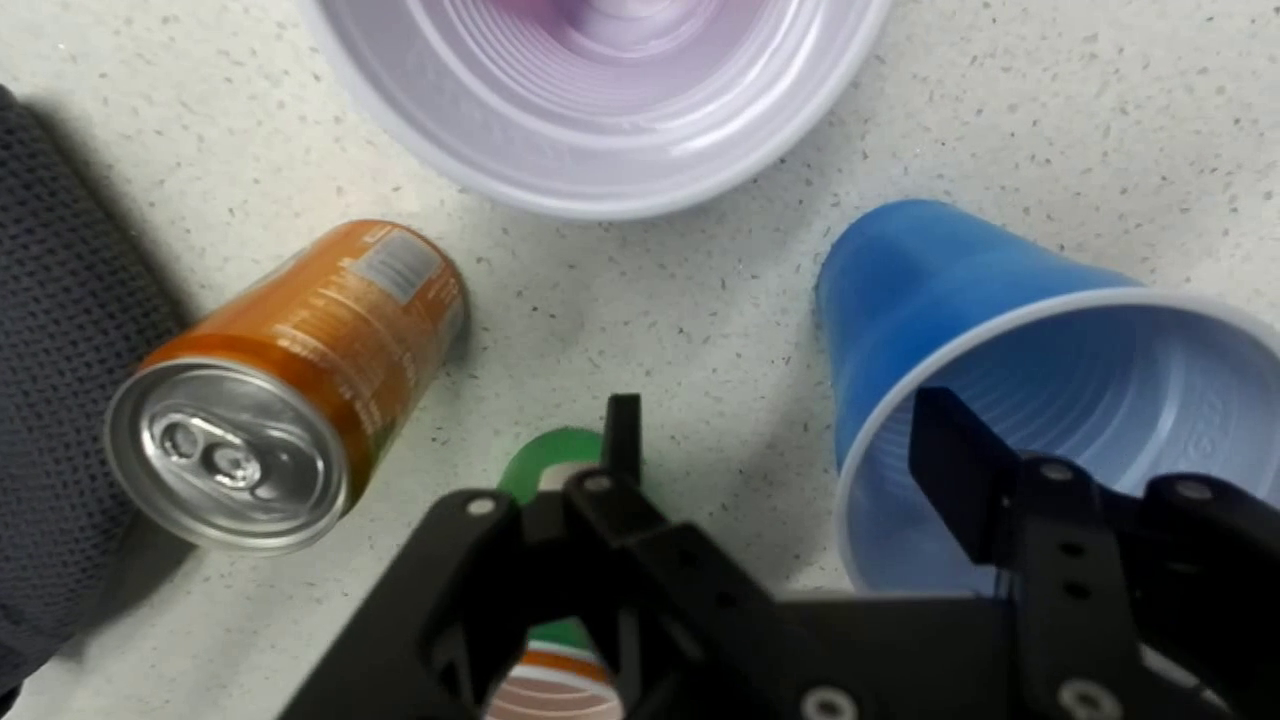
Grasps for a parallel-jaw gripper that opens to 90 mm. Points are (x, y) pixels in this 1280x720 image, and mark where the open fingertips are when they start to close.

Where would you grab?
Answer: [[153, 294], [414, 482]]

